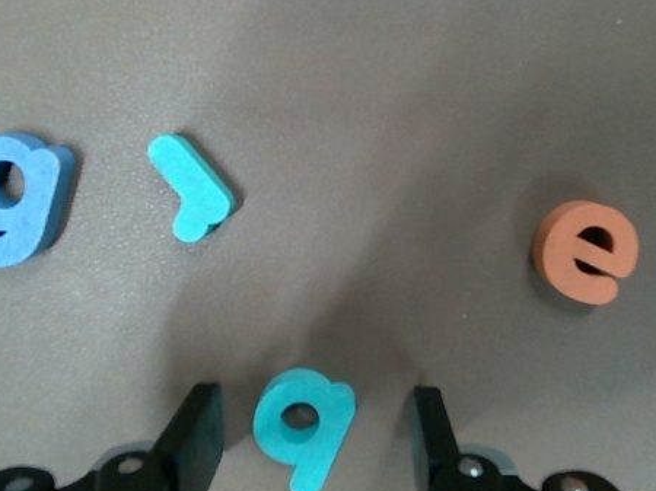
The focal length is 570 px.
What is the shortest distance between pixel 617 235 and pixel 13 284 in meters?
0.158

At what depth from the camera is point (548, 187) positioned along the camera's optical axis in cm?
14.6

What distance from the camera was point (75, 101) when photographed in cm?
14.4

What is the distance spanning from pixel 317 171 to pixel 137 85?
50mm

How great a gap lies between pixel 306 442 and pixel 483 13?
0.119 m

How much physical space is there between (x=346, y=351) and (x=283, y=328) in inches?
0.72

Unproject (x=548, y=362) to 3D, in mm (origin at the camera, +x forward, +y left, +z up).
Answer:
(155, -61, -32)

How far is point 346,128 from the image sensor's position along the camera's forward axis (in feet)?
0.472

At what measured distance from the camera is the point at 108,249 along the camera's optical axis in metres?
0.151

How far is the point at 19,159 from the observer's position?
0.138 metres

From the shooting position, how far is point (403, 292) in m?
0.152

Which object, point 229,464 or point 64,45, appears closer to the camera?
point 64,45

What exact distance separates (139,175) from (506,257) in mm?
99

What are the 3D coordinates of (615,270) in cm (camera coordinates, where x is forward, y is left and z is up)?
(14.2, -7.5, -0.6)

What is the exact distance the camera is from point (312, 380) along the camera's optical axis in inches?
5.90

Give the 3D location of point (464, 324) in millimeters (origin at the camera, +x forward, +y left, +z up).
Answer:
(154, -37, -21)

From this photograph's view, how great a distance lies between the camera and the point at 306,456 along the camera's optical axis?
0.151 meters

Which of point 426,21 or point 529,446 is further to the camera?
point 529,446

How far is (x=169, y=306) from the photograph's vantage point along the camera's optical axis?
15.4 centimetres

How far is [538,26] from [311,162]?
0.068 m

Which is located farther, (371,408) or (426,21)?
(371,408)
